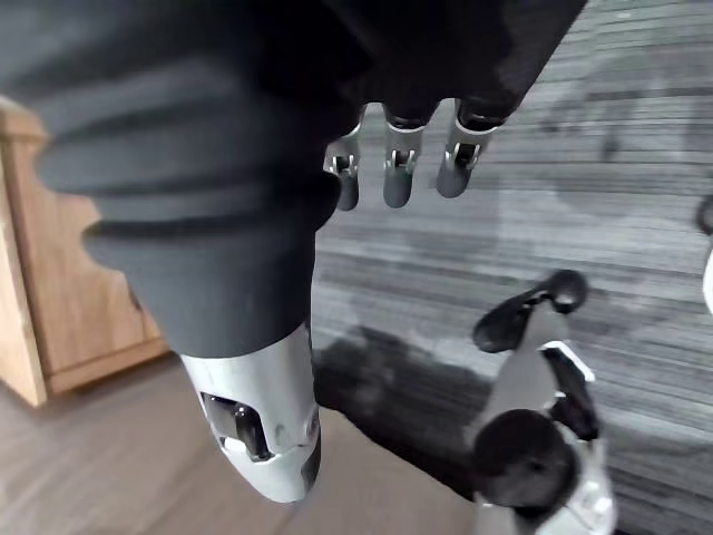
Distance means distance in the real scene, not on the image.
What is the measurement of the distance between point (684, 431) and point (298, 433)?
0.66 metres

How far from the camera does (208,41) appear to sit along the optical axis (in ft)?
0.14

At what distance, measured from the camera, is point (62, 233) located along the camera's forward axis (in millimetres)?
503

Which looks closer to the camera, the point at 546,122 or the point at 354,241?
the point at 546,122

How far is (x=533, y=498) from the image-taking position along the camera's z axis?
0.857ft

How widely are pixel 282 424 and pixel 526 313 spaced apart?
53.2cm

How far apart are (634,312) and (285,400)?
595mm

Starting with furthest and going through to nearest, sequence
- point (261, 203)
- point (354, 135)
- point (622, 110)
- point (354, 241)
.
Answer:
point (354, 241), point (622, 110), point (354, 135), point (261, 203)

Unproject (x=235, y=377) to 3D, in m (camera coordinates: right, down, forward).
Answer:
(-0.026, 0.022, 0.077)

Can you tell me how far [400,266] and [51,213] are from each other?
22.21 inches

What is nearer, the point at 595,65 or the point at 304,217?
the point at 304,217

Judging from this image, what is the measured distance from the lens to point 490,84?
8.7cm

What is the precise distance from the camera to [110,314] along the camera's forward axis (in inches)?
22.66

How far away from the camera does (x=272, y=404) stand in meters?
0.08

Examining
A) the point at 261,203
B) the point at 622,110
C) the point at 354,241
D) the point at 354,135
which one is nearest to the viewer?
the point at 261,203

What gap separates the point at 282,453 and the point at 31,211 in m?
0.59

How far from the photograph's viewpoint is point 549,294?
53.3 centimetres

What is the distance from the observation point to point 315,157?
0.06 metres

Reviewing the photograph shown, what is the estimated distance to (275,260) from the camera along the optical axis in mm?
64

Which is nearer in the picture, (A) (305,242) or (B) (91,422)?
(A) (305,242)

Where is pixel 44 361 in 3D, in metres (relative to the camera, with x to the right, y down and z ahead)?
(-0.456, 0.121, 0.499)

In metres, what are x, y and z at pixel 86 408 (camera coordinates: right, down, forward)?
(-0.447, 0.219, 0.571)

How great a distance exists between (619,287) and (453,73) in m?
0.56
